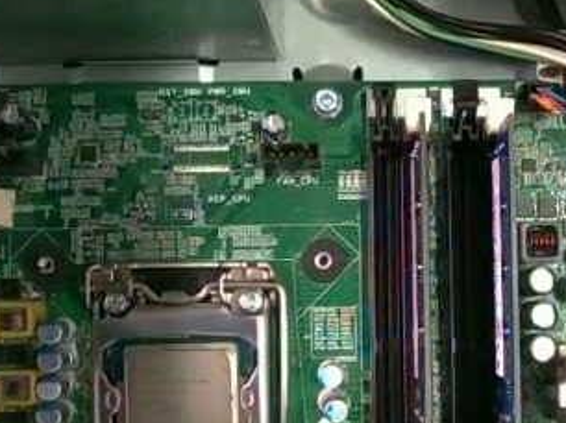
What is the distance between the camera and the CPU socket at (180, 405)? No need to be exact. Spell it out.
nineteen centimetres
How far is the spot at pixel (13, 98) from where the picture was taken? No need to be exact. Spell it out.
twenty-two centimetres
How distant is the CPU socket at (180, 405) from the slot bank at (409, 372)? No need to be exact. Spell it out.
six centimetres
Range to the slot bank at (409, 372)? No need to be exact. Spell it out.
nineteen centimetres
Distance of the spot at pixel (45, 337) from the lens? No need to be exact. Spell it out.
twenty centimetres
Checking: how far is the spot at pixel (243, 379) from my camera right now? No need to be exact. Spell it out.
nineteen centimetres
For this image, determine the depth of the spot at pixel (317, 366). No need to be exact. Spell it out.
twenty centimetres
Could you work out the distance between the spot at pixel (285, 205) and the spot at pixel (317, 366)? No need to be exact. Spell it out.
four centimetres
